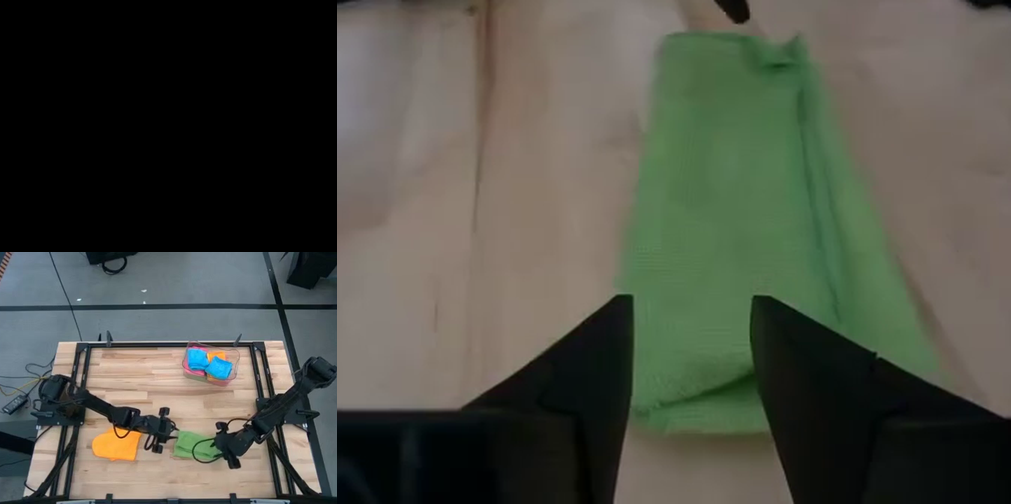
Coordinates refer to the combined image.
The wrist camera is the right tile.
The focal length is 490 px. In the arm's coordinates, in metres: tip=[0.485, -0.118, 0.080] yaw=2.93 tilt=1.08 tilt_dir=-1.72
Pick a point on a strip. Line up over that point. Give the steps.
Strip: at (699, 400)
Going straight down, the gripper lands at: (715, 446)
Offset right in the image: about -0.005 m
Offset up in the image: about 0.012 m
Image right, in the arm's axes = (cos(yaw), sin(yaw)) = (cos(2.93), sin(2.93)) = (-0.978, 0.210)
Image up, in the arm's axes = (-sin(yaw), cos(yaw)) = (-0.210, -0.978)
Move = offset right * image right + offset up * image up = -0.005 * (-0.978, 0.210) + 0.012 * (-0.210, -0.978) = (0.002, -0.013) m
New position = tip + move = (0.485, -0.118) + (0.002, -0.013) = (0.487, -0.131) m
Length of the move = sqrt(0.002^2 + (-0.013)^2) = 0.013 m
Lined up before moving (within 0.02 m)? 0.013 < 0.02, so yes
